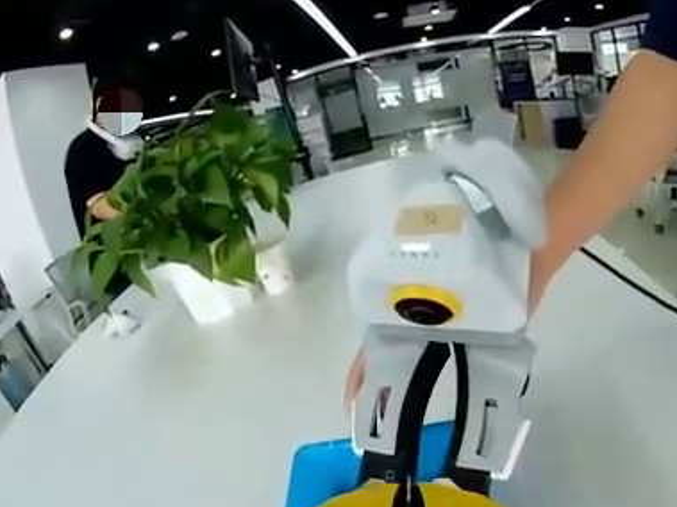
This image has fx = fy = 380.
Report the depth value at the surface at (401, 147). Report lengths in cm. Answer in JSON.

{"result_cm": 538.9}

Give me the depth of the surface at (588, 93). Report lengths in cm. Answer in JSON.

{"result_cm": 395.0}

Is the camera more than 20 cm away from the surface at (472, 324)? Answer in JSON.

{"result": false}

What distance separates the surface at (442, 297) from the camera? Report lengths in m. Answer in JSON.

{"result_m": 0.138}

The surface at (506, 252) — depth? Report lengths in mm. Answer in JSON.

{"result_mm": 143}

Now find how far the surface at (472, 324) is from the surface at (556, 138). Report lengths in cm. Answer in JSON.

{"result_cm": 506.3}

